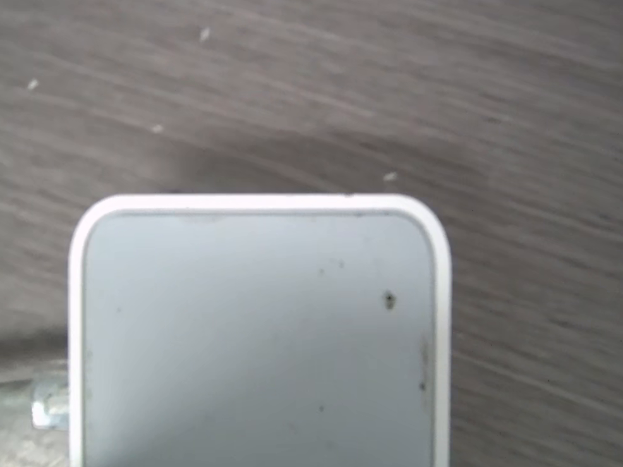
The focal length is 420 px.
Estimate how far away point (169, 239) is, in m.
0.078
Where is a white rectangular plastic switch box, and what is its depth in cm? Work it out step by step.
Location: (260, 311)
Edges: (71, 413), (448, 413)
Apparent size = 448 - 71 = 377 px
Physical size ≈ 6.8 cm
Distance = focal length * physical size / apparent size = 420 * 6.8 / 377 = 7.6 cm
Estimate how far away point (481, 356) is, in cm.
9.6
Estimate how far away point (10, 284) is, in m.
0.106
